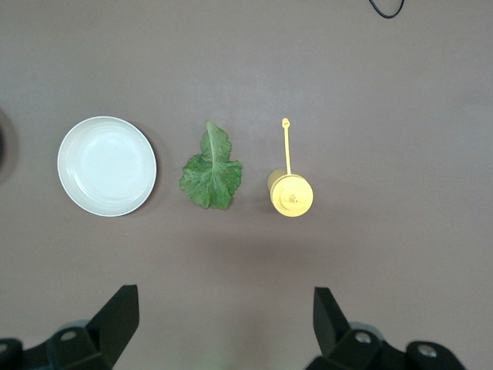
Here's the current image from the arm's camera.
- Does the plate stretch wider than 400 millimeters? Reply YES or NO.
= NO
